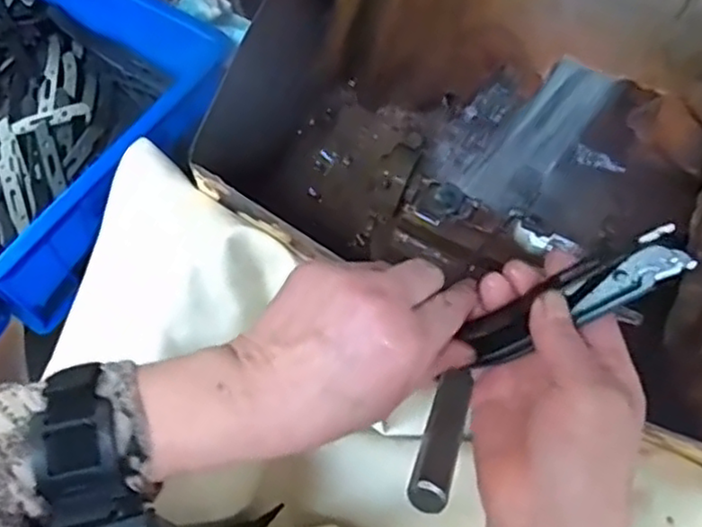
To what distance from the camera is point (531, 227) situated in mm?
488

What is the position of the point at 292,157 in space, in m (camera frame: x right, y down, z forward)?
(-0.060, -0.106, 0.659)

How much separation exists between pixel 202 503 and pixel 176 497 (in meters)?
0.018

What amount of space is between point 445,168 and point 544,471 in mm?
404

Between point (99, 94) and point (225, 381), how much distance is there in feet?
1.532

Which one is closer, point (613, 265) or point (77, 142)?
point (613, 265)

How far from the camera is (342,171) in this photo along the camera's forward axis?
2.173 ft

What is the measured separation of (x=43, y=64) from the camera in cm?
66.0

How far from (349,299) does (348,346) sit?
22 mm

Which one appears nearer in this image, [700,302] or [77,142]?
[700,302]

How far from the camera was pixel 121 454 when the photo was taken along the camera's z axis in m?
0.275

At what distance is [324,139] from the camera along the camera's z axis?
670 millimetres

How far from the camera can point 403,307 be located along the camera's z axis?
30.7cm

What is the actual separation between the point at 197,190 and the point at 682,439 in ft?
1.130

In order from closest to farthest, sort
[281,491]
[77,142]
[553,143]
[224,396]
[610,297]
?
[224,396] → [610,297] → [281,491] → [553,143] → [77,142]

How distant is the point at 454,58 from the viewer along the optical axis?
1.841ft

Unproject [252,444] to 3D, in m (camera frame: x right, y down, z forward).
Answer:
(-0.045, 0.081, 0.295)

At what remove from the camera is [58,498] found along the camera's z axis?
277 millimetres

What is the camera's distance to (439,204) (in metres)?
0.467

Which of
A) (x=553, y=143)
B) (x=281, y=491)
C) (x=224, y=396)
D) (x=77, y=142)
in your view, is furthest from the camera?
(x=77, y=142)

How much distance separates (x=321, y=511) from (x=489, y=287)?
8.52 inches

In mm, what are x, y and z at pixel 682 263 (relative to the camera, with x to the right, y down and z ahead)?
(162, 0, 346)

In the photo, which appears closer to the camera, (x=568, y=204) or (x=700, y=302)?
(x=700, y=302)
